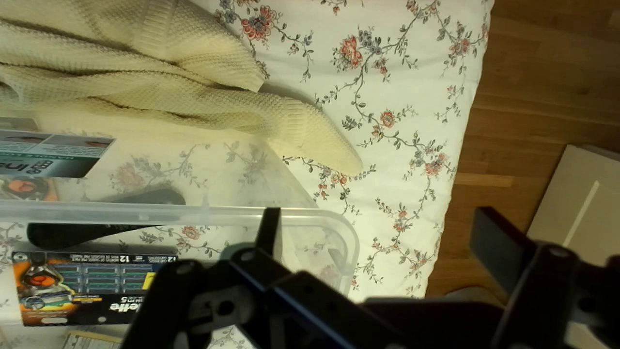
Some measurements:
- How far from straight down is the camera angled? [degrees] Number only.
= 29
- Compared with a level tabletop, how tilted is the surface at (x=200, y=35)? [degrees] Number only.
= 11
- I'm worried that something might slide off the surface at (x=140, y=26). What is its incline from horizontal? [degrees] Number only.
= 19
